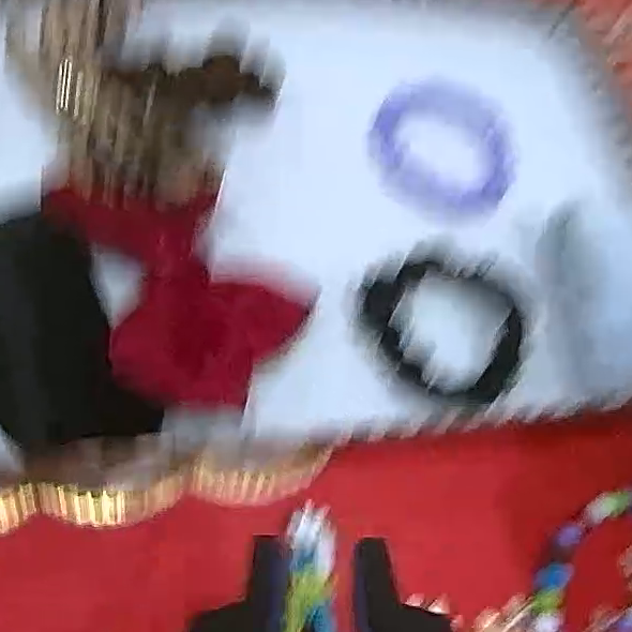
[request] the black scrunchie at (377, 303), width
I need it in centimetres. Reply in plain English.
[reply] The physical width of the black scrunchie at (377, 303) comes out to 6.2 cm.
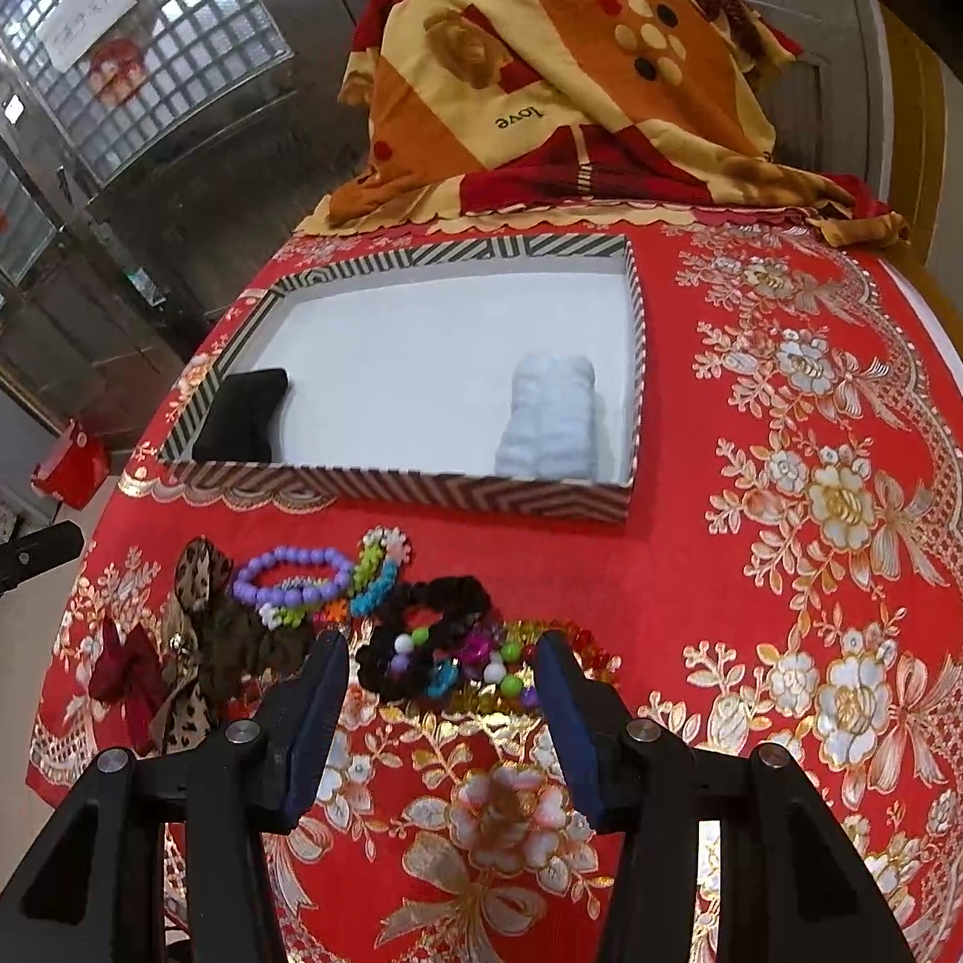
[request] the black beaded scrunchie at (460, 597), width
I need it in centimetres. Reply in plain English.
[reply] The physical width of the black beaded scrunchie at (460, 597) comes out to 6.7 cm.
